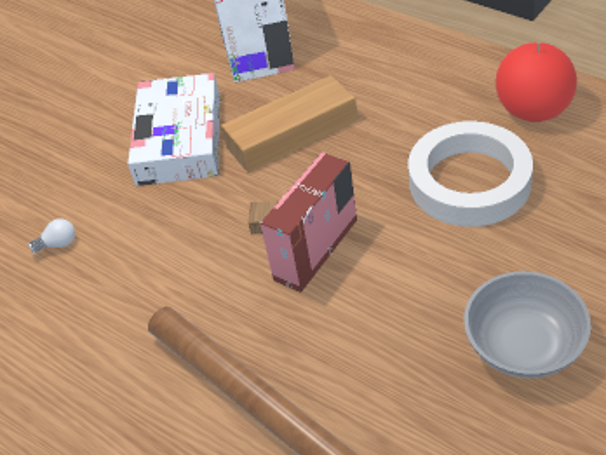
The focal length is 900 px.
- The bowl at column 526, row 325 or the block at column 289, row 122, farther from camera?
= block
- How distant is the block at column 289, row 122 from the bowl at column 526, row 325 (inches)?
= 11.6
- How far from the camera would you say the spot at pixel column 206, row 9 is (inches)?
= 40.5
